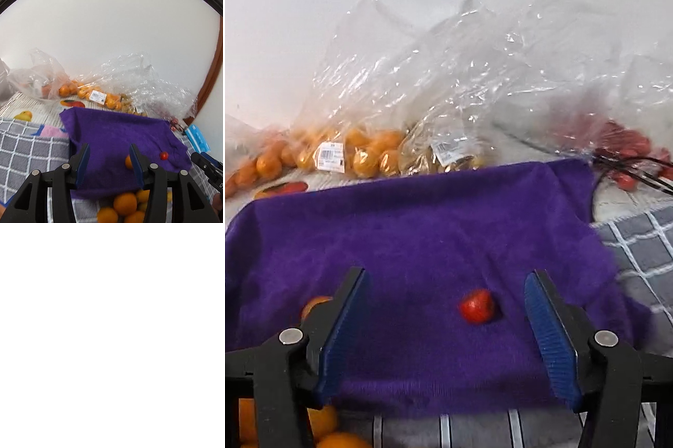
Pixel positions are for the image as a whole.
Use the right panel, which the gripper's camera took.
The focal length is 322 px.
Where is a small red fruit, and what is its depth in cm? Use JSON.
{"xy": [477, 306], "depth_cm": 20.3}
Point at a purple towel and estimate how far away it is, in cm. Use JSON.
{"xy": [409, 233], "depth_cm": 29.7}
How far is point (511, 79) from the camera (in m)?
0.30
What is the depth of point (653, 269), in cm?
22.2
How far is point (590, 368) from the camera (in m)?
0.06
